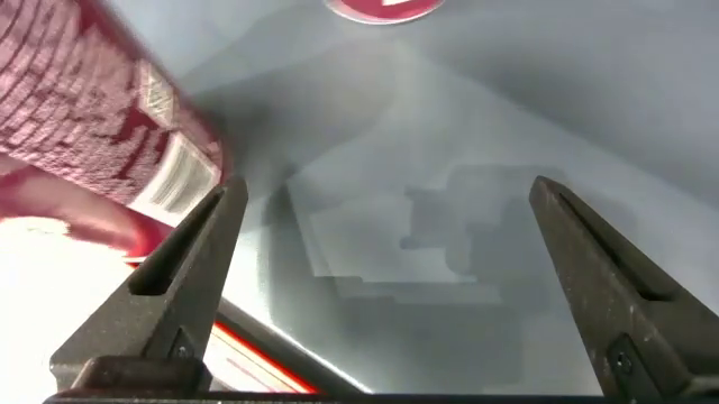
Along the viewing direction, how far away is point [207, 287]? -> 0.095 m
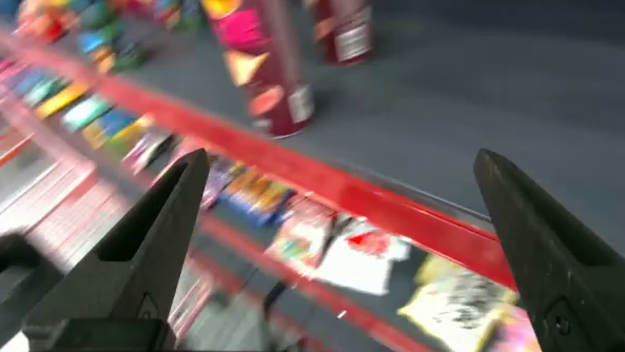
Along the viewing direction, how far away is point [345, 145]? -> 0.332 m
